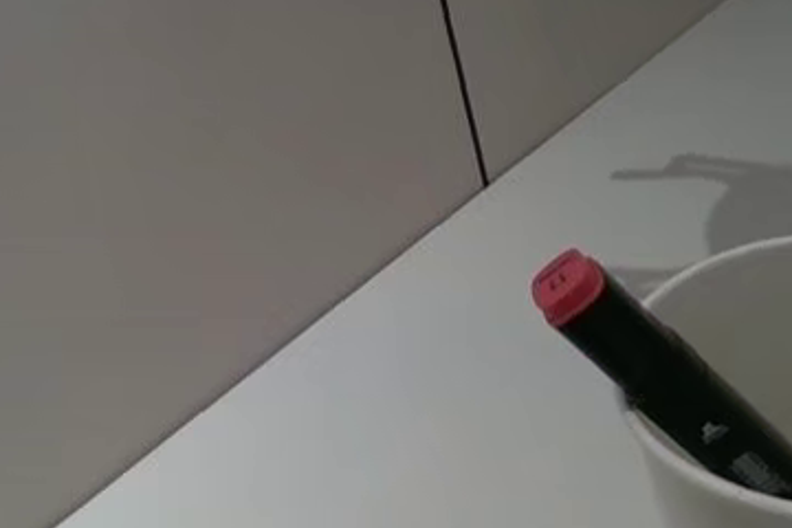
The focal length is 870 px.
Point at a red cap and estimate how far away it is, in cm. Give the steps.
Position in the image: (570, 282)
Edges: (540, 308), (597, 262)
Size in pixels = √((597 - 540)² + (308 - 262)²) = 73 px
Real size ≈ 1.4 cm
Depth = focal length × real size / size in pixels = 870 × 1.4 / 73 = 16.7 cm
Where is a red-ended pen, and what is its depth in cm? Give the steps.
Position in the image: (674, 388)
Edges: (658, 427), (711, 372)
Size in pixels = √((711 - 658)² + (427 - 372)²) = 76 px
Real size ≈ 1.6 cm
Depth = focal length × real size / size in pixels = 870 × 1.6 / 76 = 18.3 cm
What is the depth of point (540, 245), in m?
0.460
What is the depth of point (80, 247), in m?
0.358
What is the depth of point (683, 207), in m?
0.455
